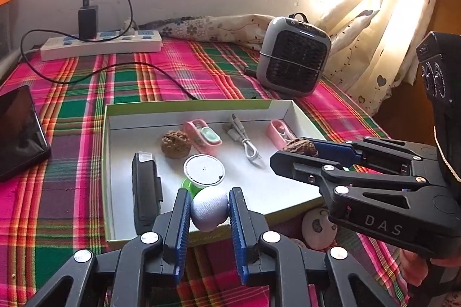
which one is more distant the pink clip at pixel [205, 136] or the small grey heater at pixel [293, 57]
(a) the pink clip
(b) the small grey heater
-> b
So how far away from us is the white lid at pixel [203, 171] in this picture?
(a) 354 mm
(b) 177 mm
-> b
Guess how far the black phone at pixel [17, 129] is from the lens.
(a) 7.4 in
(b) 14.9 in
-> a
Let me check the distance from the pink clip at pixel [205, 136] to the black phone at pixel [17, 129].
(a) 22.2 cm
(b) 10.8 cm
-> a
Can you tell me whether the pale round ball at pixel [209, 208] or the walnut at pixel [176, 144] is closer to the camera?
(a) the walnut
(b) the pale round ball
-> b
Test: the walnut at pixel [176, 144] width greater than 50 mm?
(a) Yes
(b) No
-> b
